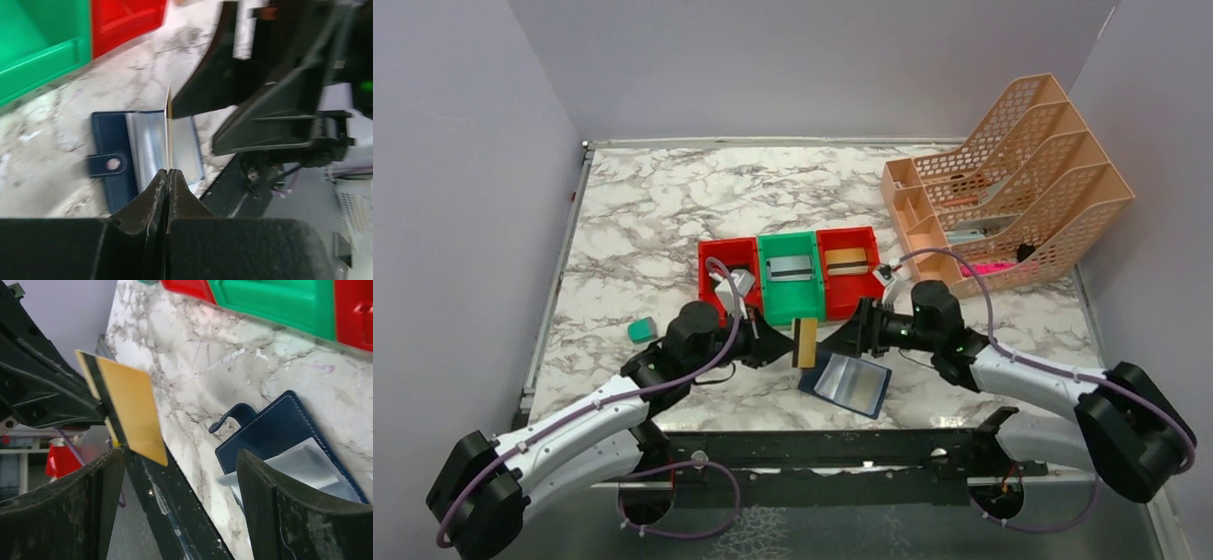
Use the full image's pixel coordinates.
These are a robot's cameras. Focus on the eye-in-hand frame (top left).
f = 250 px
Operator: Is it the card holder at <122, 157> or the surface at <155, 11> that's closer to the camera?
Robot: the card holder at <122, 157>
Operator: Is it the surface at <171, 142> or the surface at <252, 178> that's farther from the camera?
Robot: the surface at <252, 178>
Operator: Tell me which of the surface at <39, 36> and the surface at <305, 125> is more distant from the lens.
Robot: the surface at <39, 36>
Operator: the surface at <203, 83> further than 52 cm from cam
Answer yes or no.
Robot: no
